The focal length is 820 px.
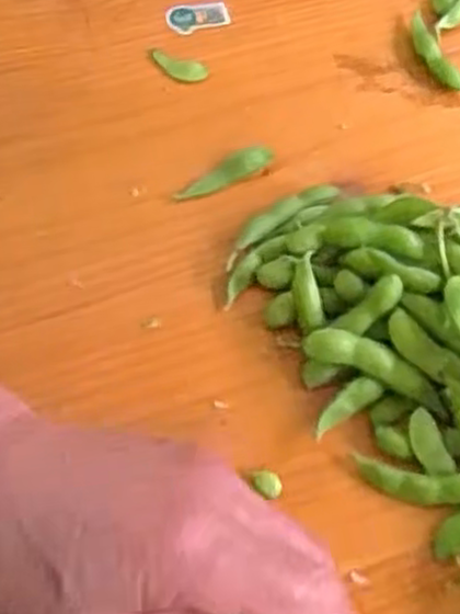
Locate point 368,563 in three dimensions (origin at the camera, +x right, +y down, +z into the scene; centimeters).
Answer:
(5.2, 9.2, 33.4)

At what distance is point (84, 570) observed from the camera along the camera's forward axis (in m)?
0.247

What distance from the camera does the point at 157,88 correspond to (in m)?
0.413

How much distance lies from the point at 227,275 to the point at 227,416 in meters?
0.061

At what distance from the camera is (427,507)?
1.120ft

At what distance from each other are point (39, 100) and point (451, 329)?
0.752 ft

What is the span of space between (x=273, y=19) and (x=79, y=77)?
0.375 ft

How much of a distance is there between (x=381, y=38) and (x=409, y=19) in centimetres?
2.0

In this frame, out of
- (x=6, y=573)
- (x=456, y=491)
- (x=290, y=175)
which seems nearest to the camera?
(x=6, y=573)

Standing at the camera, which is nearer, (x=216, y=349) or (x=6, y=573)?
(x=6, y=573)

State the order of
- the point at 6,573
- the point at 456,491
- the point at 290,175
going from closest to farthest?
the point at 6,573 < the point at 456,491 < the point at 290,175

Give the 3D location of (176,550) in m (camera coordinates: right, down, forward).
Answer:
(-0.015, 0.066, 0.247)

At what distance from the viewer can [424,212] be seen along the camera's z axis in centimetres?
35.5

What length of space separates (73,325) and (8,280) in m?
0.038

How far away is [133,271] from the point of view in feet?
1.231

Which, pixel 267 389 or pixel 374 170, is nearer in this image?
pixel 267 389

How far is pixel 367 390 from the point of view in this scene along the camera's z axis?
35.0 cm

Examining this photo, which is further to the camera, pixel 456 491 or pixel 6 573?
pixel 456 491

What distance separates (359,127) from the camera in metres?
0.410

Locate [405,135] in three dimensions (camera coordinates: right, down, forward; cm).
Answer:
(9.0, -8.7, 41.0)

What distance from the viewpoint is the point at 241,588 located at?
0.820ft

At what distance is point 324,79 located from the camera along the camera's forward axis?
1.383 feet

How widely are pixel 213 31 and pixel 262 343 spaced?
0.586 ft
